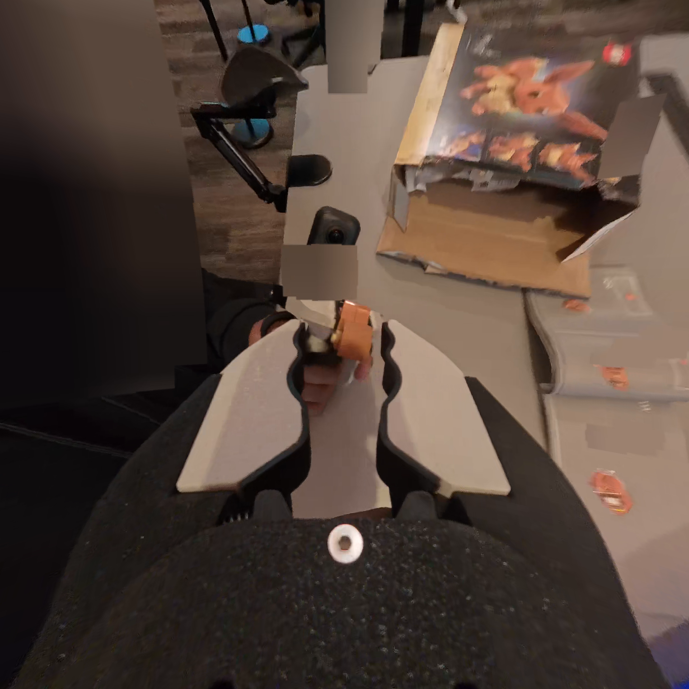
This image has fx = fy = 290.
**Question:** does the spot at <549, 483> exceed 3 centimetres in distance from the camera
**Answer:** yes

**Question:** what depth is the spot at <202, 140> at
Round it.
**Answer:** ~172 centimetres

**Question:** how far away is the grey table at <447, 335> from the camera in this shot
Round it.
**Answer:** ~34 centimetres

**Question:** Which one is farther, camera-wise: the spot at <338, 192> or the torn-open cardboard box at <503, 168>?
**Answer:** the spot at <338, 192>

